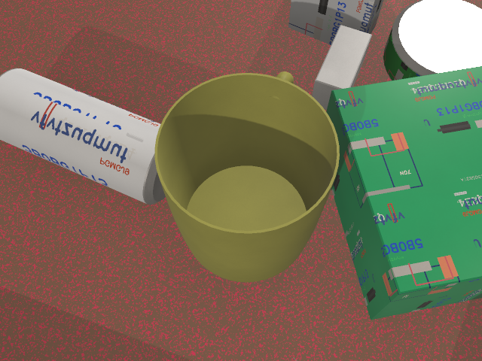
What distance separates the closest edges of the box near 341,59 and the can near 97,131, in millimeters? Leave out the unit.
104
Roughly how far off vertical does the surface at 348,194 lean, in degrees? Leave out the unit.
0
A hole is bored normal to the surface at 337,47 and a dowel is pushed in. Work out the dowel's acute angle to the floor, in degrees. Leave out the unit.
90
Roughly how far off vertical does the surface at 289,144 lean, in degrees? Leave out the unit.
2
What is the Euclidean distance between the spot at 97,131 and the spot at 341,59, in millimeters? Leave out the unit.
183
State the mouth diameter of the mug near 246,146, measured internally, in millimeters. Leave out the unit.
92
